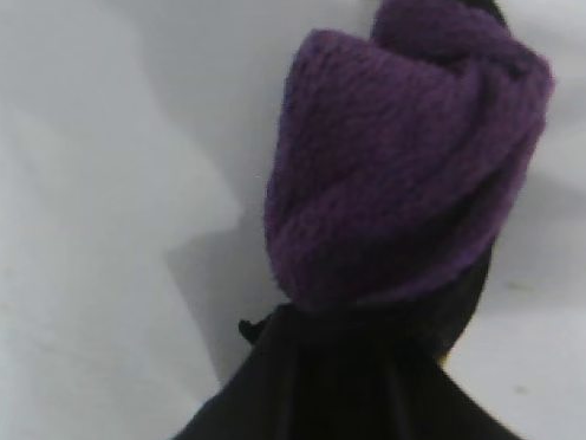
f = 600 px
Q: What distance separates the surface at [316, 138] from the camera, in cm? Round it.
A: Close to 11 cm.
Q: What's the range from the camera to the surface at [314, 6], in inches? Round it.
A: It's 5 in away.
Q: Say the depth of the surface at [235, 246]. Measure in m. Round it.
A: I'd estimate 0.15 m.
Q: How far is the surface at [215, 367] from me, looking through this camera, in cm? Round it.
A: Its depth is about 16 cm.
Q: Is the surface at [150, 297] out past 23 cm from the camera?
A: No.
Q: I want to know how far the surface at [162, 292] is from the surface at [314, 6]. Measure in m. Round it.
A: The distance is about 0.08 m.
